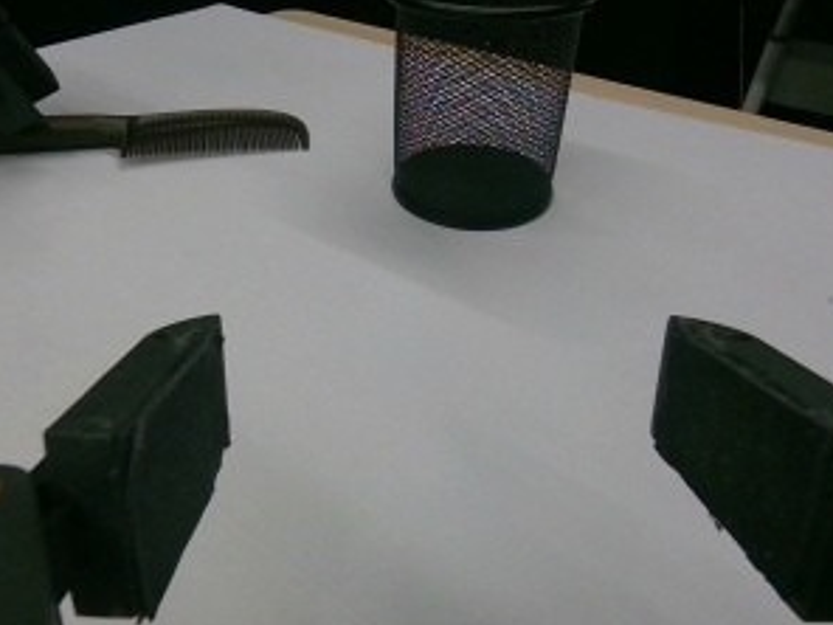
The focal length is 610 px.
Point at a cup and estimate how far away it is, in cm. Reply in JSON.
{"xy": [485, 26], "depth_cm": 23.3}
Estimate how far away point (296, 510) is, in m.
0.18
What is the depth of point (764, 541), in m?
0.08
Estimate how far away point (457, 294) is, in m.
0.26
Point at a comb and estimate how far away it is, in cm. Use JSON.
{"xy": [215, 130], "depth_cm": 35.2}
